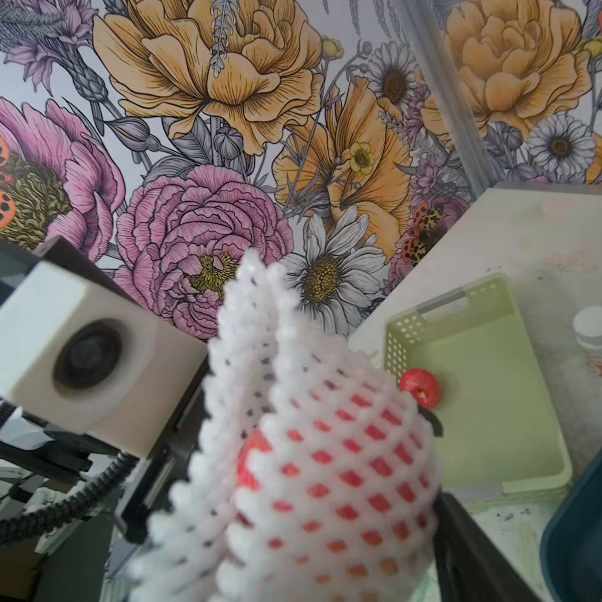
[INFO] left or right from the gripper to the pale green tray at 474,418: right
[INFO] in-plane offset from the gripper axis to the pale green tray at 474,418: right: 20.1 cm and down: 25.1 cm
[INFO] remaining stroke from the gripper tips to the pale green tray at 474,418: 30.9 cm
